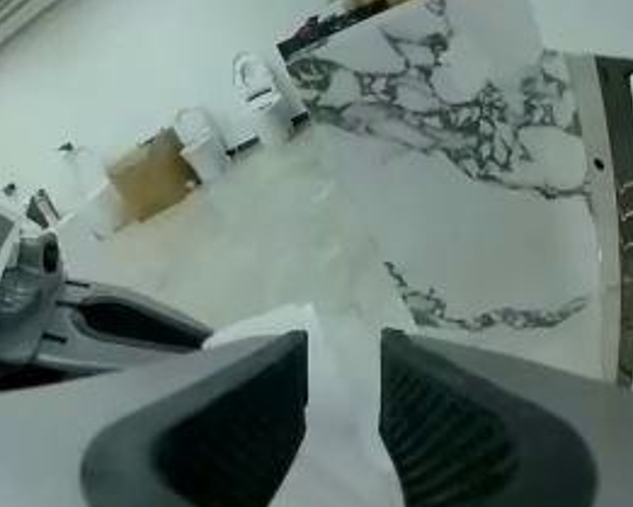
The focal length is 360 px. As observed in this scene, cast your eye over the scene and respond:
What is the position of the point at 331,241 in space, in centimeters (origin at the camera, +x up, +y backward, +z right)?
(5.2, -166.7, 6.5)

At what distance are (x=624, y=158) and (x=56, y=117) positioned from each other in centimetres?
483.9

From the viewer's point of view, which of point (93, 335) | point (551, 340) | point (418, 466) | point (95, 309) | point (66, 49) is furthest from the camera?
point (66, 49)

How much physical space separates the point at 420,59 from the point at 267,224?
5.726 ft

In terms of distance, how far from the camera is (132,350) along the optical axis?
18.4cm

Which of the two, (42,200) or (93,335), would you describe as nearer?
(93,335)

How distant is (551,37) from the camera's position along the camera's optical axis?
7.39 inches

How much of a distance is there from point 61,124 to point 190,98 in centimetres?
159.3

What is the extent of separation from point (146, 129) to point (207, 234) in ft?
6.664

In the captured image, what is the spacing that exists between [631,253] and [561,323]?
2.165 ft

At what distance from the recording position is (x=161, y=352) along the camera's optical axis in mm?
194

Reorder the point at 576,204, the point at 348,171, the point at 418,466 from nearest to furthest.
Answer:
1. the point at 418,466
2. the point at 348,171
3. the point at 576,204

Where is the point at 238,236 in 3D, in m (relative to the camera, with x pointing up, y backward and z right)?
(0.095, -2.242, -0.472)

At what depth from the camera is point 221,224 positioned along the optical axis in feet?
8.380

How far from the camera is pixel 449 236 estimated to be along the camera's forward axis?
0.650 meters

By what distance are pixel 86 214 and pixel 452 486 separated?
14.725ft

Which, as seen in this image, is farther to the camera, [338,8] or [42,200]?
[42,200]

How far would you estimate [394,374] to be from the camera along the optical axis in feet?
0.339

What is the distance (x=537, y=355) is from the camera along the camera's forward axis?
2.619 ft

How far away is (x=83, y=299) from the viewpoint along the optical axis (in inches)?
8.23

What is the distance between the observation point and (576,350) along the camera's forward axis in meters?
0.748

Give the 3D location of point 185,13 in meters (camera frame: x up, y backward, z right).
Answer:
(2.393, -3.147, -1.417)

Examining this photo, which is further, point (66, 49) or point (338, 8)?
point (66, 49)
